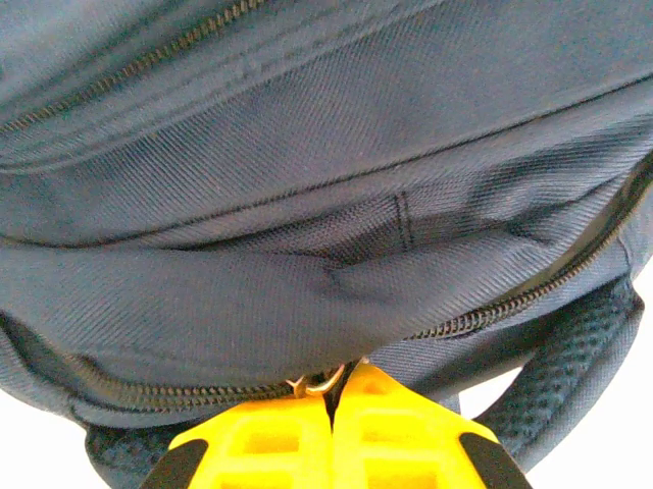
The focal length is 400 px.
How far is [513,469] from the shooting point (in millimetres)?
55

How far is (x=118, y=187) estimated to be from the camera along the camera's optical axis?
0.078 meters

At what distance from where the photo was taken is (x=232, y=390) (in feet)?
0.256

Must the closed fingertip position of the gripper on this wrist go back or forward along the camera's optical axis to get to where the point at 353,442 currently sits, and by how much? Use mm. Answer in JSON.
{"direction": "back", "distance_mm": 32}

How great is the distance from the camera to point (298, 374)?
0.078 metres

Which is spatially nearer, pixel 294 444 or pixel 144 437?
pixel 294 444

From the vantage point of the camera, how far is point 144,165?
0.076m

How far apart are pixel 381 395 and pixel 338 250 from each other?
0.098 ft

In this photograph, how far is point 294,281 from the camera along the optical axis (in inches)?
3.23

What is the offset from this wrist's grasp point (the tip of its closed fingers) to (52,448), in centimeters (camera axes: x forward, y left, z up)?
(8.6, 12.5, -5.8)

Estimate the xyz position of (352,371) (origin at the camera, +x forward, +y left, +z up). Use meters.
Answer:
(0.088, -0.006, -0.028)

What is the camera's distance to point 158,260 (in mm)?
82

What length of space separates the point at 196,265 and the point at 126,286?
0.046 feet

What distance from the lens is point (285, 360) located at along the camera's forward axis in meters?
0.078

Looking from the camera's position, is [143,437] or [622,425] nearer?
[143,437]

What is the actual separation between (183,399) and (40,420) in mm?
149

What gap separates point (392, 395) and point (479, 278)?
2.9 cm

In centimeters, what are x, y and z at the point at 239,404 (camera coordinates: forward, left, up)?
(7.5, 1.6, -3.0)

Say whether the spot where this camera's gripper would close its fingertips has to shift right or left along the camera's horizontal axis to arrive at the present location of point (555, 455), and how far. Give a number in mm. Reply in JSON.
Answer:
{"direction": "right", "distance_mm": 121}

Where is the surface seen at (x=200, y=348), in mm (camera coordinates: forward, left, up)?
(77, 24, -20)

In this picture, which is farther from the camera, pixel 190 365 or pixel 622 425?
pixel 622 425

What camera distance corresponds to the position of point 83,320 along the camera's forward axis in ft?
0.253

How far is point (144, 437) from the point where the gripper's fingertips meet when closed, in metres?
0.047

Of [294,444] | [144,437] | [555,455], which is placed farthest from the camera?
[555,455]

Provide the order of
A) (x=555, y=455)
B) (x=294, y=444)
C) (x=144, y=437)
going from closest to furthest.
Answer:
(x=294, y=444)
(x=144, y=437)
(x=555, y=455)
